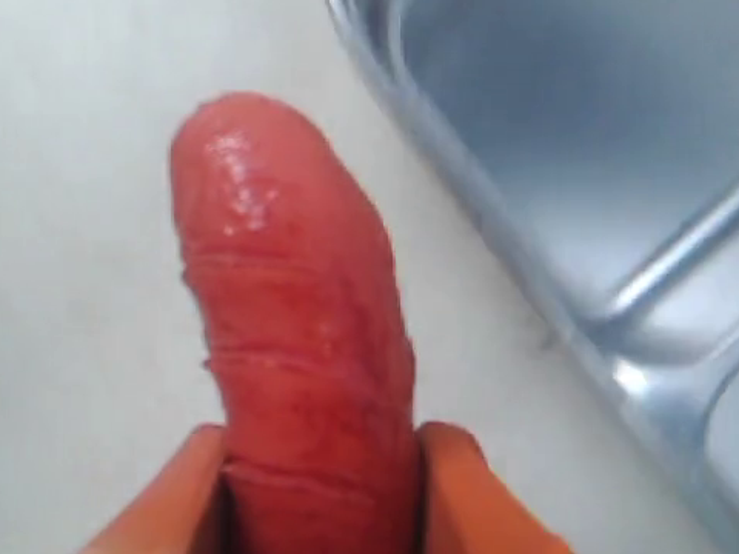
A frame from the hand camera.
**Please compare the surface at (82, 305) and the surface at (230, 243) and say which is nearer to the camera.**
surface at (230, 243)

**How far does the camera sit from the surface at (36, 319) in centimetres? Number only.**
21.7

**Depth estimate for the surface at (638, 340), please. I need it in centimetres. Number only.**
20.9

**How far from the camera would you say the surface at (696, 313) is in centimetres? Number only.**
20.9

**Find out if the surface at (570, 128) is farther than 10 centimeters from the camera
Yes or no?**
Yes

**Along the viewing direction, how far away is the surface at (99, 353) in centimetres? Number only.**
21.7

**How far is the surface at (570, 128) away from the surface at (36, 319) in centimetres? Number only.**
16.1

